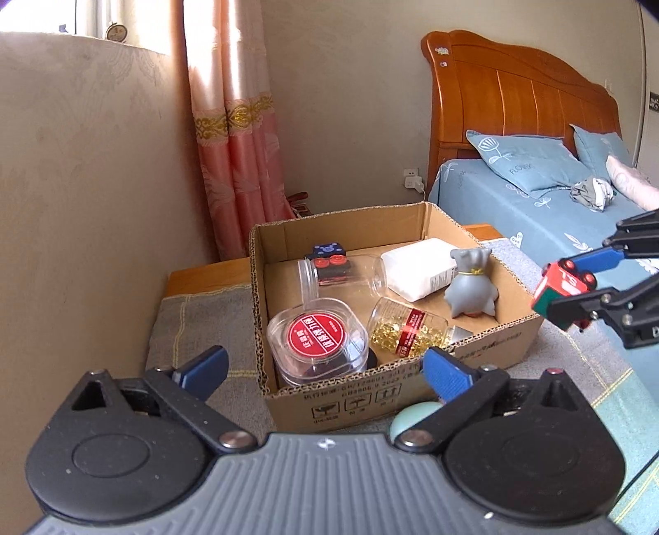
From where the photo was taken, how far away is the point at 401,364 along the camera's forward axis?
0.647 feet

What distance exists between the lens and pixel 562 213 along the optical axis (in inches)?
31.67

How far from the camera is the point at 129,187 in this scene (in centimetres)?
31.9

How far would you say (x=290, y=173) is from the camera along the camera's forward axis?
1.330 meters

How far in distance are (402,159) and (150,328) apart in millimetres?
1364

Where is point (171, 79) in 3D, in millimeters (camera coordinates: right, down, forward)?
(-313, -400, 469)

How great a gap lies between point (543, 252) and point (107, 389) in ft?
3.138

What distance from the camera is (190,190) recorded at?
605 millimetres

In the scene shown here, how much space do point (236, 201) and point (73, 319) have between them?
0.528 meters

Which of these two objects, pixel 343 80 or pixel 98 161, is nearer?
pixel 98 161

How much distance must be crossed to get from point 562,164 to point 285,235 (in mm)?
1407

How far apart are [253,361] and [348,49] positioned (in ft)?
4.264

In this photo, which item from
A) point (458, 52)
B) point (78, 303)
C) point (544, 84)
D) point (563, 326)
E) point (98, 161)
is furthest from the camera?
point (544, 84)

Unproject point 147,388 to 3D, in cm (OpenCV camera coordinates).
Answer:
(-5.7, 3.5, 8.1)

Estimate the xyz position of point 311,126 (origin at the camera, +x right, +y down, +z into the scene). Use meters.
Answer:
(-0.063, -0.652, 1.223)

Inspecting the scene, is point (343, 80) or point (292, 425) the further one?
point (343, 80)

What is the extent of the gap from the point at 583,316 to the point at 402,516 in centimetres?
18.3

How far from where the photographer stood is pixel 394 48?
105.8cm

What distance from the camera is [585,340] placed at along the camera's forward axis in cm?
28.0

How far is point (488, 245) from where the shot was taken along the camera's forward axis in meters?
0.457

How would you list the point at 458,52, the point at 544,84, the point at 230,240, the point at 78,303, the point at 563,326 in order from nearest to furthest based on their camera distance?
1. the point at 563,326
2. the point at 78,303
3. the point at 230,240
4. the point at 458,52
5. the point at 544,84

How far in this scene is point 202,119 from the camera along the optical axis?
533mm

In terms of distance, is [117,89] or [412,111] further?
[412,111]
